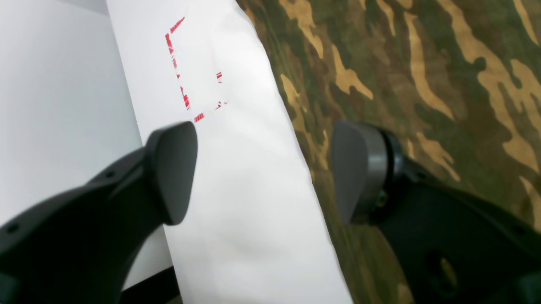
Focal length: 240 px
sensor-to-cloth at <426, 78> distance	0.186 m.
